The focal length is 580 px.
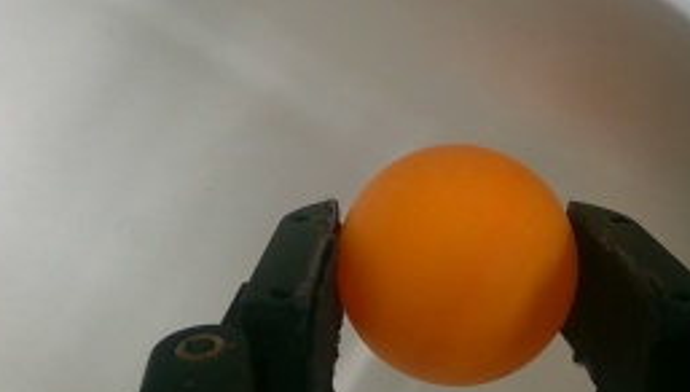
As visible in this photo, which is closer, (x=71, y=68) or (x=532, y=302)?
(x=532, y=302)

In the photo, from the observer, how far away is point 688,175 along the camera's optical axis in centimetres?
20.4

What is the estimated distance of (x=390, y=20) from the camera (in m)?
0.197

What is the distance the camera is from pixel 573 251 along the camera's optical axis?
0.294ft

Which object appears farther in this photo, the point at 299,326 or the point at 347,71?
the point at 347,71

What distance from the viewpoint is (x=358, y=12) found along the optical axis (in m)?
0.198

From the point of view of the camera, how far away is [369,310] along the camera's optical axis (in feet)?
0.289

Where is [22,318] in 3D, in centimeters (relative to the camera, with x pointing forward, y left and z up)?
(20.8, 10.9, -4.2)

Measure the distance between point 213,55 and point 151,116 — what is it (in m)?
0.029

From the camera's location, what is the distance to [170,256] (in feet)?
0.669

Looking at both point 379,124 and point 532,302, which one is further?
point 379,124

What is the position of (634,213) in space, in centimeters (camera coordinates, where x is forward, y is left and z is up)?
(20.6, -10.7, -0.6)

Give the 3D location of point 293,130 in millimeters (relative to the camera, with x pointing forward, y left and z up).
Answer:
(199, 17, 22)

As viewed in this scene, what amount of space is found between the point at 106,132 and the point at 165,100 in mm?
23

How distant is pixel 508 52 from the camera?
0.199 meters

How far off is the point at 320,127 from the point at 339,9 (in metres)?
0.040

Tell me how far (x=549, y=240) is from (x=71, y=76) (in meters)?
0.176

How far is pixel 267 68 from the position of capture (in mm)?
199

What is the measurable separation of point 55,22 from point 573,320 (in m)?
0.189

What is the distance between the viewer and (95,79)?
20.4cm
